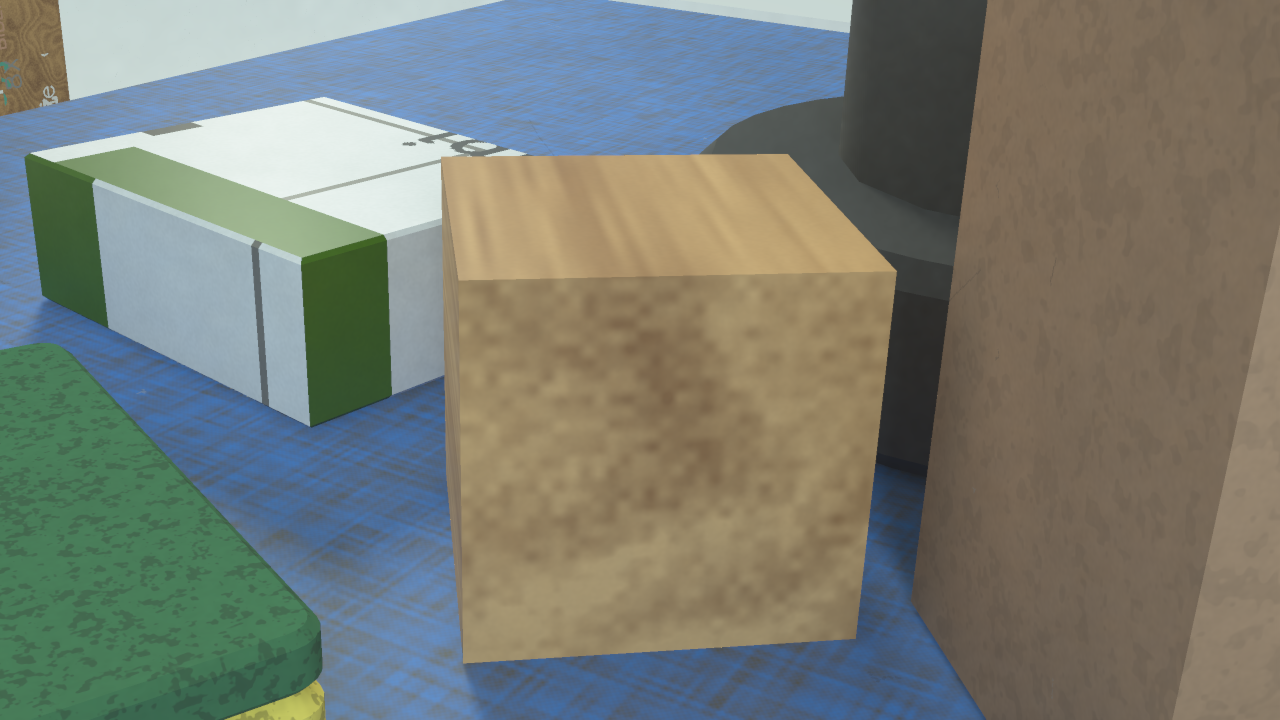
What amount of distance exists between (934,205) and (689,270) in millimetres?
87

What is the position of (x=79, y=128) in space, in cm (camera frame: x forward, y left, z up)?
(40.2, 15.2, 6.3)

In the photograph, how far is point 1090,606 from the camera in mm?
147

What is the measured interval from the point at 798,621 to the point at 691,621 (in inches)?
0.55

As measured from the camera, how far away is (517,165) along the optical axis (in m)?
0.204

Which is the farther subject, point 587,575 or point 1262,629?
point 587,575

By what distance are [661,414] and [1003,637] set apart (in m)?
0.046

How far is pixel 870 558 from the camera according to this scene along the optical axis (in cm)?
20.8

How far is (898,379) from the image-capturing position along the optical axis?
224 mm

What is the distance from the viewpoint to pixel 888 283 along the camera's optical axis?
0.170 m

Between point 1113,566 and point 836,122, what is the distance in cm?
16.7

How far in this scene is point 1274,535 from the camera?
126 millimetres

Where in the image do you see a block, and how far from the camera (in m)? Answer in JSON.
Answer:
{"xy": [656, 403], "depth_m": 0.171}

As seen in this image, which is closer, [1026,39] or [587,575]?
[1026,39]

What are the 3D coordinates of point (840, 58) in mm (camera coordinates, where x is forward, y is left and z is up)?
(526, -71, 107)

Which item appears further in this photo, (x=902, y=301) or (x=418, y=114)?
(x=418, y=114)

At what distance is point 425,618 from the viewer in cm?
19.0

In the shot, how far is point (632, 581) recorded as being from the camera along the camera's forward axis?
7.10 inches
